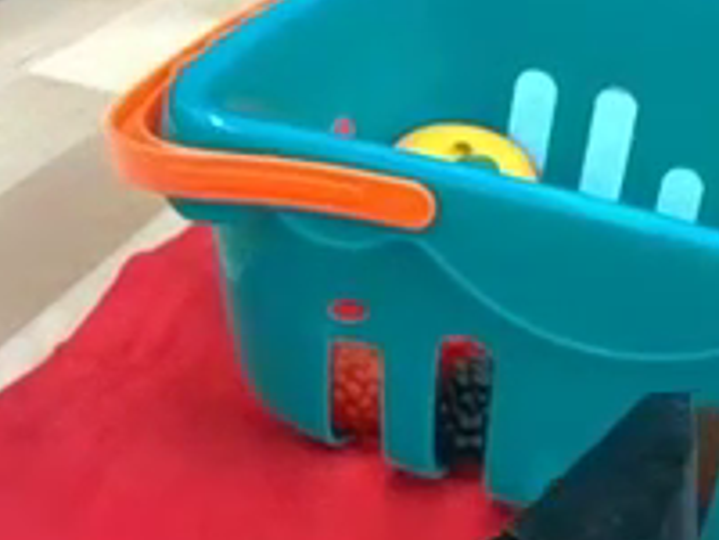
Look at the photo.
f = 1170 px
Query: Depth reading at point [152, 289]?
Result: ~36.4 cm
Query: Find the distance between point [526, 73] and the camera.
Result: ~37.3 cm
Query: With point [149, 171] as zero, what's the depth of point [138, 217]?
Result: ~14.8 cm
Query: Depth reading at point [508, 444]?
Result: ~26.8 cm
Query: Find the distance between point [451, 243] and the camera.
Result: ~23.5 cm
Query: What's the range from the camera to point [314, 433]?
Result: ~30.4 cm
